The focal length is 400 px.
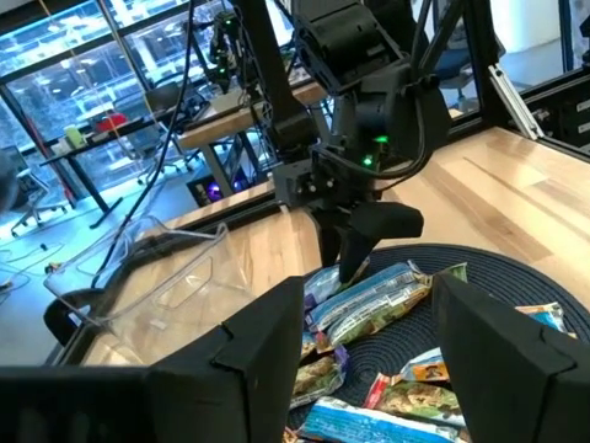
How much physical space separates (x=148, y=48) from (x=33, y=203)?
2191 millimetres

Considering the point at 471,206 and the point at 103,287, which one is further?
the point at 103,287

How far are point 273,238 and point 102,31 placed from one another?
432.4 centimetres

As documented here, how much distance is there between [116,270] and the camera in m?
0.73

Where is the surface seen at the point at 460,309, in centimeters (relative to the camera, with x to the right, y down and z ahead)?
(3.6, 1.9, 8.3)

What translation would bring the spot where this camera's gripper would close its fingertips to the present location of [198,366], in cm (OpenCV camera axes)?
(-3.6, 0.2, -4.6)

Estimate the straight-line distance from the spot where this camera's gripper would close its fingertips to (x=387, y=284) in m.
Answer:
0.31

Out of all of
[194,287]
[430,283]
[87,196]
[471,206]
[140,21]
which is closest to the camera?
[430,283]

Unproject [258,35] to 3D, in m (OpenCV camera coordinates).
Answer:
(-0.049, -0.259, 0.562)

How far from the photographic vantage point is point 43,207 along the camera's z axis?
15.524 ft

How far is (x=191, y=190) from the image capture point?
8.896 feet

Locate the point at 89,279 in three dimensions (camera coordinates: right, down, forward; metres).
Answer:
(-0.332, 0.095, 0.680)

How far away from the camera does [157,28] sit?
4048mm

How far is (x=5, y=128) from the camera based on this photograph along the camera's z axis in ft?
14.75

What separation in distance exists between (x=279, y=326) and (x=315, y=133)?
60.7 cm

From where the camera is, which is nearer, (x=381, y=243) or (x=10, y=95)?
(x=381, y=243)

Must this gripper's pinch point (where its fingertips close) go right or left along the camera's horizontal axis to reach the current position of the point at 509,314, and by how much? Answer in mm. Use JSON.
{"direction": "right", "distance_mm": 22}

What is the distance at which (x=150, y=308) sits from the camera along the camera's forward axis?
42.4 centimetres

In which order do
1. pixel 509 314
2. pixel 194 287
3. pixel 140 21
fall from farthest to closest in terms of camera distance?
pixel 140 21 → pixel 194 287 → pixel 509 314

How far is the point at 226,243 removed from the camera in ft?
1.60

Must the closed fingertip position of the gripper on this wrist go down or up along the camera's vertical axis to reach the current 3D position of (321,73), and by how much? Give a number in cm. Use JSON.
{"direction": "up", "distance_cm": 16.4}

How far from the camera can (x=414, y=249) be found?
474 mm

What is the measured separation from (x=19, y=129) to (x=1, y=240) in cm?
127.1

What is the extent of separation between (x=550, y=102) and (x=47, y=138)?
4.94 metres

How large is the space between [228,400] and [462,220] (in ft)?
1.61

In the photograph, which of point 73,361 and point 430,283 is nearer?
point 430,283

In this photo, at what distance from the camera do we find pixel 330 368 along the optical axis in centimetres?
34.8
